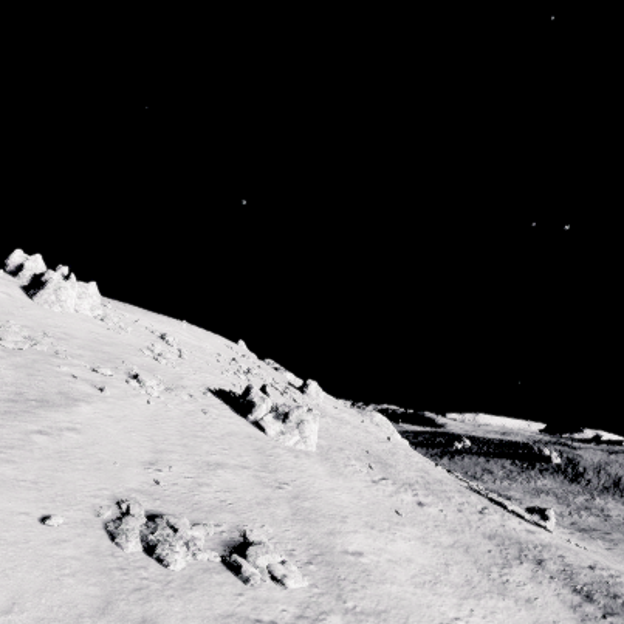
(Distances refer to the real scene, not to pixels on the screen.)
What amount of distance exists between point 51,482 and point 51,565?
459cm

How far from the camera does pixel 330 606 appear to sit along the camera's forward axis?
16.9 metres

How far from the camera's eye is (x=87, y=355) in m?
32.7

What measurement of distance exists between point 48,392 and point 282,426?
53.3ft

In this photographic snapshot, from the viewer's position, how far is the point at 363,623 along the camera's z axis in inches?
659

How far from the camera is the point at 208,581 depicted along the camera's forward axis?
15196 millimetres

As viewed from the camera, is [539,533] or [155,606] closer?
[155,606]

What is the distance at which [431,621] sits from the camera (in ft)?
61.5

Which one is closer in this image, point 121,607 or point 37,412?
point 121,607

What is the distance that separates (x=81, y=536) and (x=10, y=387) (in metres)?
11.6

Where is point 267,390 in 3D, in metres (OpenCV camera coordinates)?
(-3.71, 6.22, 38.64)

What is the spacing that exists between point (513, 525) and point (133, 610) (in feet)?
98.4

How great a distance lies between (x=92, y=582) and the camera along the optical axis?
42.4 feet

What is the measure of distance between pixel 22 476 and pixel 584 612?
24803mm

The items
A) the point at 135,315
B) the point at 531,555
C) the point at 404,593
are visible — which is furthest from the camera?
the point at 135,315

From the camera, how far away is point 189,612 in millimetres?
13437

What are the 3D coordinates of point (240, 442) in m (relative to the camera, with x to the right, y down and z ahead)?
(-4.50, 7.97, 30.13)

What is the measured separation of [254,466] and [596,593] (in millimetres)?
18095

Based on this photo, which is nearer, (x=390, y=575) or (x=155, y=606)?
(x=155, y=606)

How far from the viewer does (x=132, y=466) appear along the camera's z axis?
815 inches

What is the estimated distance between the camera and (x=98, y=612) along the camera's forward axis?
39.3 feet

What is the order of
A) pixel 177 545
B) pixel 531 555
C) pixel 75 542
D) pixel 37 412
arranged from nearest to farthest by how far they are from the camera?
pixel 75 542 < pixel 177 545 < pixel 37 412 < pixel 531 555

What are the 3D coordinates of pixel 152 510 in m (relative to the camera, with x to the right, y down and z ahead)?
(-5.99, 7.37, 18.06)
